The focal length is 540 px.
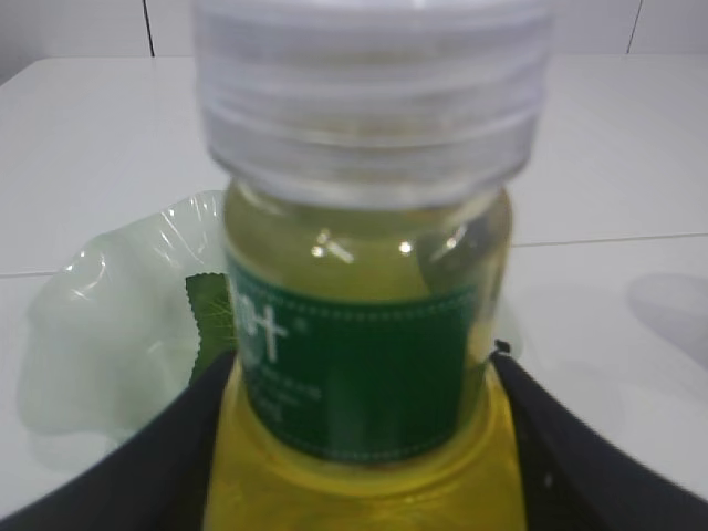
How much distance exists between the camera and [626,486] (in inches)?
2.79

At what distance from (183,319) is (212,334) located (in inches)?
3.92

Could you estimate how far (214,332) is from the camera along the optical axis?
0.22 meters

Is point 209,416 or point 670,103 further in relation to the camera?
point 670,103

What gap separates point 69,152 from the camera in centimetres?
53.4

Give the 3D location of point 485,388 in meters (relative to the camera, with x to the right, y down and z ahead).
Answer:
(0.024, 0.026, 0.102)

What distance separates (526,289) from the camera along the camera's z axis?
0.36 m

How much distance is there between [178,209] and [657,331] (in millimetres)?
292

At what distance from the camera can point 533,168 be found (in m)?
0.53

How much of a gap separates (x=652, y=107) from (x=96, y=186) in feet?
2.14

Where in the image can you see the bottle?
(366, 332)

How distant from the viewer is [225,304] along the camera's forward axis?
21.9 cm

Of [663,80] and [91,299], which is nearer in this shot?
[91,299]

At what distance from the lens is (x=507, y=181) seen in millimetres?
486

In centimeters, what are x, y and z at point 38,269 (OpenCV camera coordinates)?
(-21.0, 1.4, 36.5)

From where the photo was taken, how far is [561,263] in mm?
386

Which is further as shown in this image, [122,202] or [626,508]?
[122,202]

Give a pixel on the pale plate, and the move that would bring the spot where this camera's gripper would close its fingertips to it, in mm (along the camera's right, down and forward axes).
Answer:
[99,332], offset (-125, 9, 144)
